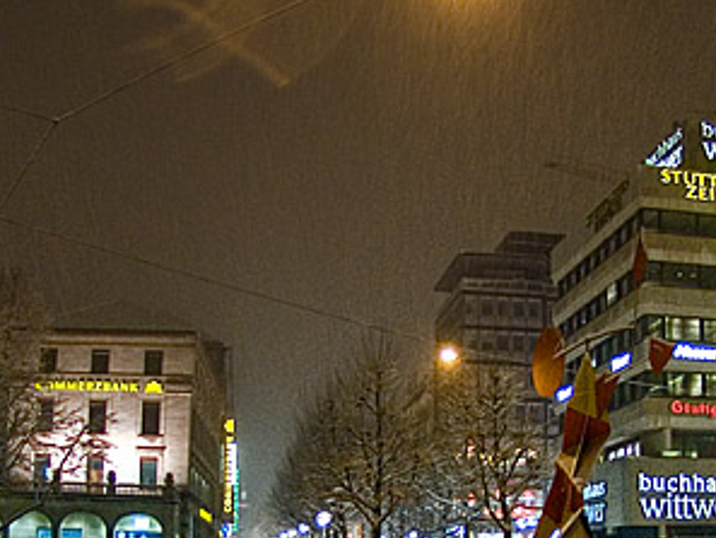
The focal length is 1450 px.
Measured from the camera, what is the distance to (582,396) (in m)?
27.8

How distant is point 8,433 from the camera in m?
61.1

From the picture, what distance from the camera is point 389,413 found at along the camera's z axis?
67.5 m

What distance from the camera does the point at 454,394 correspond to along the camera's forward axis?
69.3m

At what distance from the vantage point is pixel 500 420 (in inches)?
2552

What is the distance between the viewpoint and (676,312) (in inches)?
2990

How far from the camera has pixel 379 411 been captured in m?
66.0

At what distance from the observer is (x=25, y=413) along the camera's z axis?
63873mm

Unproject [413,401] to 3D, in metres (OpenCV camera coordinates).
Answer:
(2.92, 6.62, 74.00)

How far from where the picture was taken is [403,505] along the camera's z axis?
7617cm

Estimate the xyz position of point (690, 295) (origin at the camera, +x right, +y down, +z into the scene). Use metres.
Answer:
(17.64, 1.39, 76.01)

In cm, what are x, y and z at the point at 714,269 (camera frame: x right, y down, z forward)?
(1921, 0, 7704)
